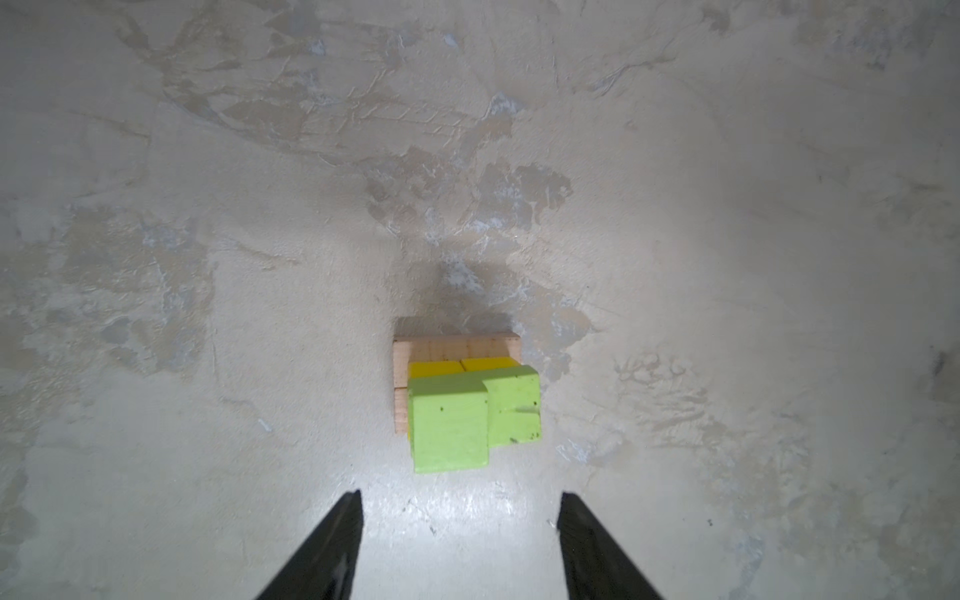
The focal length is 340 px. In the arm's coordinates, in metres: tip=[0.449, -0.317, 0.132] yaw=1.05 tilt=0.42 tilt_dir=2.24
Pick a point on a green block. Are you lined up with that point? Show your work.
Green block: at (445, 398)
Going straight down, the gripper lands at: (442, 422)
Offset right in the picture ≈ 0.001 m
Offset up in the picture ≈ 0.009 m
Picture right, in the arm's axes = (cos(yaw), sin(yaw)) = (cos(1.05), sin(1.05)) = (0.498, 0.867)
Picture up, in the arm's axes = (-sin(yaw), cos(yaw)) = (-0.867, 0.498)
Move = offset right × picture right + offset up × picture up = 0.001 × (0.498, 0.867) + 0.009 × (-0.867, 0.498) = (-0.007, 0.005) m
Goal = tip + move = (0.449, -0.317) + (-0.007, 0.005) = (0.442, -0.312) m
Distance to move = √((-0.007)² + 0.005²) = 0.009 m
Lined up (within 0.02 m)? 0.009 < 0.02, so yes
